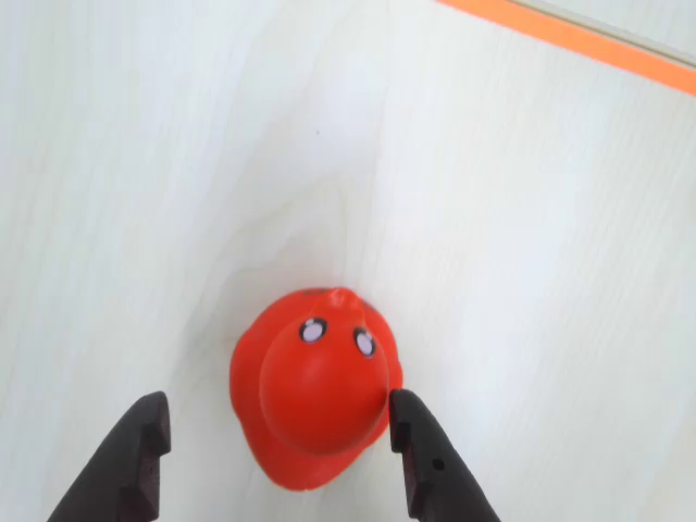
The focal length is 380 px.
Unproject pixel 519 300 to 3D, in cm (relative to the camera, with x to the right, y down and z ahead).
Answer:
(7.8, 0.6, 14.7)

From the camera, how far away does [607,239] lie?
0.142 metres

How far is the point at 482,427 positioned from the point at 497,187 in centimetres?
9.1

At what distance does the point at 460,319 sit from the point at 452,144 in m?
0.066

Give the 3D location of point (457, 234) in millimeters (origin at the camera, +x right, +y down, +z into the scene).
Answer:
(53, -20, 143)

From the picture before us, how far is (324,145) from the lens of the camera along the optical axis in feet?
0.450

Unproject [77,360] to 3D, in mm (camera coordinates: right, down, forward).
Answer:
(-89, 28, 141)

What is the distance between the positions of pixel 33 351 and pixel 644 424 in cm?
23.5

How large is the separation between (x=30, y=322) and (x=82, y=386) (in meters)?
0.030

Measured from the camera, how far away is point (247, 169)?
13.7 centimetres

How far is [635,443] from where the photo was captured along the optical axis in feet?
0.483

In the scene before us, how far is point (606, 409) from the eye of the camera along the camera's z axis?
0.483 ft

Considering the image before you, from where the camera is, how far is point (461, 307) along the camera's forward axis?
5.75 inches

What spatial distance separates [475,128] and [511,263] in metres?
0.052

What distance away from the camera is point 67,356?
0.461ft

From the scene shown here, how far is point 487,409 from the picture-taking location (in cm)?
14.6

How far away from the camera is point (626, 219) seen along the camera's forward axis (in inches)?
5.49

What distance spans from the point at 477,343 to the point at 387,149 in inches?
3.20
